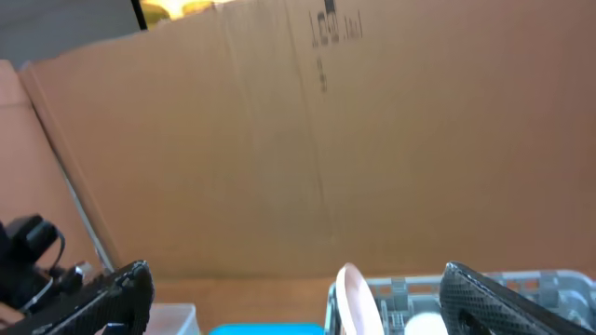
**Estimate how far from the lens the surface at <236, 197> is.**
33.6 inches

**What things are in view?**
Cardboard, a grey basket with pale items, a blue object, a white container, black gripper parts and a black device.

**What's the range from the camera to the cardboard wall at pixel <372, 140>?**
27.9 inches

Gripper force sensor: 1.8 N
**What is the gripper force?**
1.8 N

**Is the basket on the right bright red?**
No, the basket on the right is grey.

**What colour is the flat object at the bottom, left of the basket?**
It is bright blue.

**From the camera's point of view, is the surface at <15, 27> more than 70 inches away? Answer yes or no.**
no

